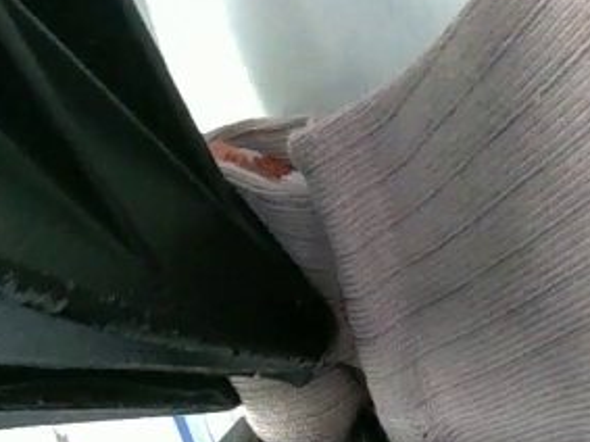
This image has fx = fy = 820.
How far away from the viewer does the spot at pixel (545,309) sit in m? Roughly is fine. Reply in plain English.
Looks like 0.09 metres.

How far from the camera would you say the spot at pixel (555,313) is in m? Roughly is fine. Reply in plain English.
Its depth is about 0.09 metres.

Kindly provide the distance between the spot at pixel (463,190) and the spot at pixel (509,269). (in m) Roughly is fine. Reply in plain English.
That's roughly 0.01 metres.

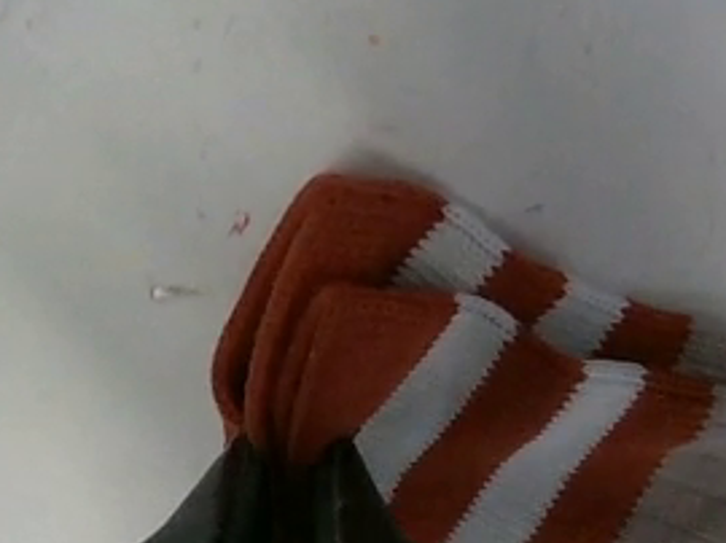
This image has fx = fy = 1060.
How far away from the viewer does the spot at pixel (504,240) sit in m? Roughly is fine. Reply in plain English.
Looks like 0.13 metres.

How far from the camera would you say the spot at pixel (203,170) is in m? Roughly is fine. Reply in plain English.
Its depth is about 0.13 metres.

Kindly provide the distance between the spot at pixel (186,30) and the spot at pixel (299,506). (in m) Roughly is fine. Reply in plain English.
That's roughly 0.06 metres.

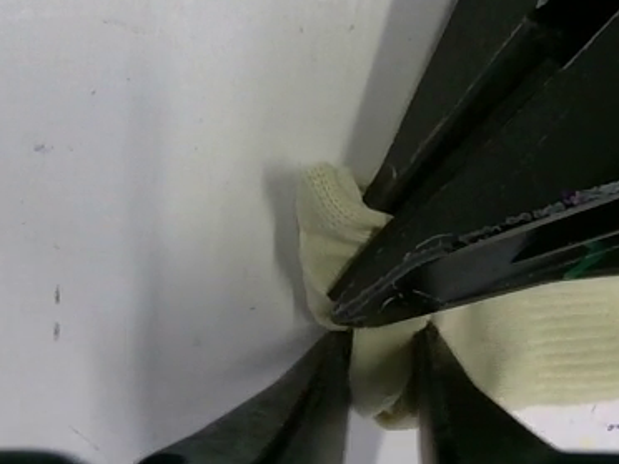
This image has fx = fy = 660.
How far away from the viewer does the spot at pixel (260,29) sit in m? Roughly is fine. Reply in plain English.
Looks like 0.13 metres.

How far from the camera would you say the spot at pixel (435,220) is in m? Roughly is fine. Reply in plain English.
Its depth is about 0.11 metres.

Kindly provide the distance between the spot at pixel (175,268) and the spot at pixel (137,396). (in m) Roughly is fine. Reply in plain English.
That's roughly 0.03 metres.

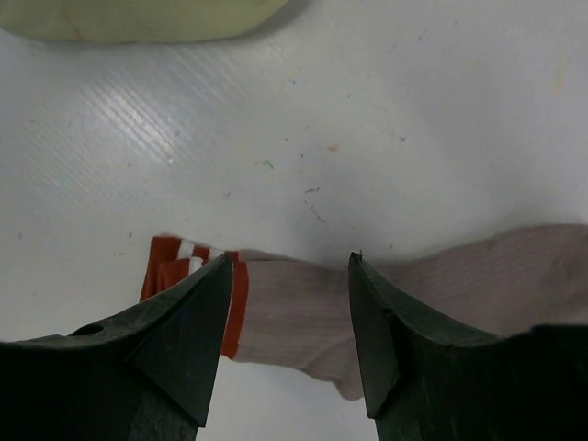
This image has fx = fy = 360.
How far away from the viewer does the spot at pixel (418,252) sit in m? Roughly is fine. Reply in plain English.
Looks like 0.23 metres.

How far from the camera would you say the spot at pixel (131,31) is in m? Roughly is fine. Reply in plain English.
Its depth is about 0.18 metres.

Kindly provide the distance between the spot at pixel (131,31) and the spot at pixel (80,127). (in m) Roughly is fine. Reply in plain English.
That's roughly 0.06 metres.

